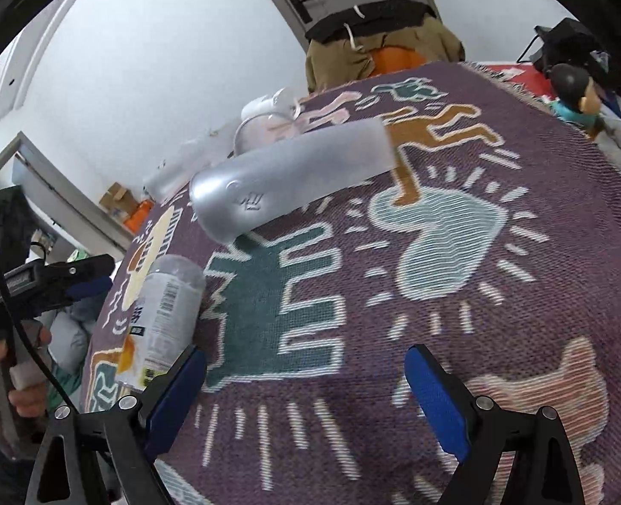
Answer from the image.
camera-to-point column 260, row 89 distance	58 inches.
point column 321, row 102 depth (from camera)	17 inches.
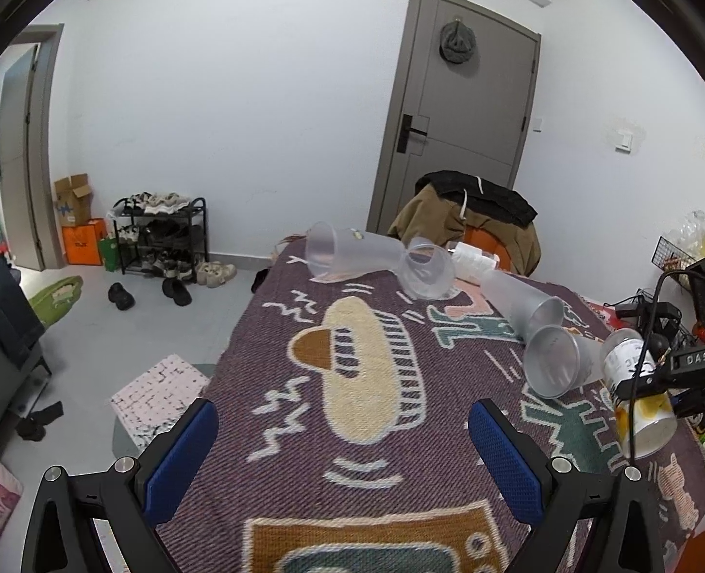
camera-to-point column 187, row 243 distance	61 inches.
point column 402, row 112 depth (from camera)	57 inches.
